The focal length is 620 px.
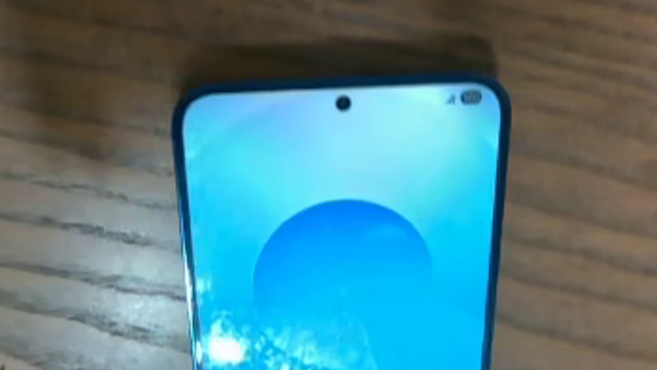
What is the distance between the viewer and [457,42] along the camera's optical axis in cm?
14.5

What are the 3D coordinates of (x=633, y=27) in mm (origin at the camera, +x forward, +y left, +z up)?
(150, -71, 37)

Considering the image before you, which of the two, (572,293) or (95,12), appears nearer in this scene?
(95,12)

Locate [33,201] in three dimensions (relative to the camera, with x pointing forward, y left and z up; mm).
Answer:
(141, 71, -4)

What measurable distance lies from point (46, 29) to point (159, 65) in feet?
0.085

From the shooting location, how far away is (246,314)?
0.478ft

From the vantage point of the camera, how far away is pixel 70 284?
14.8 cm

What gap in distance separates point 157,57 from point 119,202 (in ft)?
0.118

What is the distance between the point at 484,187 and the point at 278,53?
0.056m

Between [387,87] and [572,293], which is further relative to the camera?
[572,293]

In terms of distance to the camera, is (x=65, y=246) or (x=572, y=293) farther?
(x=572, y=293)

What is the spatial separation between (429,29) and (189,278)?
0.080 metres

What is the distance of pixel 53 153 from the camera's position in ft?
0.455

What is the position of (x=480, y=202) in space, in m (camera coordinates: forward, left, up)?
(0.144, -0.034, -0.004)

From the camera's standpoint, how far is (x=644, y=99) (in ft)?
0.510

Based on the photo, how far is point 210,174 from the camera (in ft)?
0.441

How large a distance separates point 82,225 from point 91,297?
0.019 m

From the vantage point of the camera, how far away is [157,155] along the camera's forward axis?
0.142 metres

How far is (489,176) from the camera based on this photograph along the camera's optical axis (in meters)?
0.143

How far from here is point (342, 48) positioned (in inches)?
5.58
